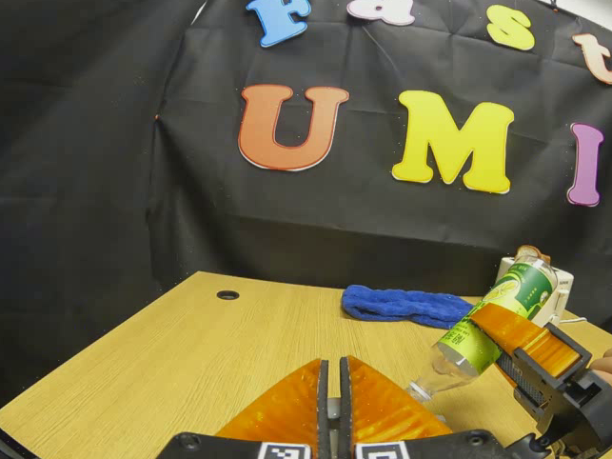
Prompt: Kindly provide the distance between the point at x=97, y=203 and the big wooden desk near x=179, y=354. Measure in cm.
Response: 53.7

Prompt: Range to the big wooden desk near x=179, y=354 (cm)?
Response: 39.1

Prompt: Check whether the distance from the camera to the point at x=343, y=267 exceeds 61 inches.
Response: No.

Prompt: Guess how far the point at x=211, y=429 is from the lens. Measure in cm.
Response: 24.6

